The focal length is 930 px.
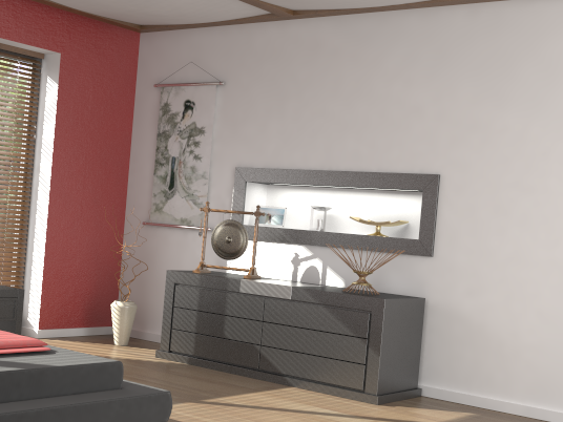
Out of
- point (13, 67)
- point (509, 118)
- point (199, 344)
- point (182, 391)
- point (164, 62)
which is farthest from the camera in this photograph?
point (164, 62)

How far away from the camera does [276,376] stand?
5.74m

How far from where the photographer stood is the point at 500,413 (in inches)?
215

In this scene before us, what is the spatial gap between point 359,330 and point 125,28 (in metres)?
3.27

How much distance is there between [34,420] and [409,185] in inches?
124

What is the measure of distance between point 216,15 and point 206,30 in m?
0.74

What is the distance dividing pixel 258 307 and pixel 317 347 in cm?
50

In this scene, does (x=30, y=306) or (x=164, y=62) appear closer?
(x=30, y=306)

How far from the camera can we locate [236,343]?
5.96 m

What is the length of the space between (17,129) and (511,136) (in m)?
3.46

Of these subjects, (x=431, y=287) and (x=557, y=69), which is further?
(x=431, y=287)

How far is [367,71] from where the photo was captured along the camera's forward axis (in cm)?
619

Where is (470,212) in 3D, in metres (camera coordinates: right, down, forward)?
(1.13, 0.01, 5.71)

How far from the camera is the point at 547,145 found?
5.46 m

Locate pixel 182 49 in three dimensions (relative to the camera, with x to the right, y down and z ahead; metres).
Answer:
(-0.76, -1.24, 7.15)

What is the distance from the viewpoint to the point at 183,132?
7.07 metres

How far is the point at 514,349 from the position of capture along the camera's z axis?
5.49 m

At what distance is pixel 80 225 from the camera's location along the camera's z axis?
701 centimetres

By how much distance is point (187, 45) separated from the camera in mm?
7119

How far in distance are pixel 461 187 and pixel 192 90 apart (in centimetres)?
231

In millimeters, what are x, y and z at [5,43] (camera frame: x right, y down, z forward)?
(-1955, -1189, 6524)

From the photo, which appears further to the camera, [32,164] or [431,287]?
[32,164]

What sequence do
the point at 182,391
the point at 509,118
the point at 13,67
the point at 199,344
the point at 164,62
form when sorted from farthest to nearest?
1. the point at 164,62
2. the point at 13,67
3. the point at 199,344
4. the point at 509,118
5. the point at 182,391
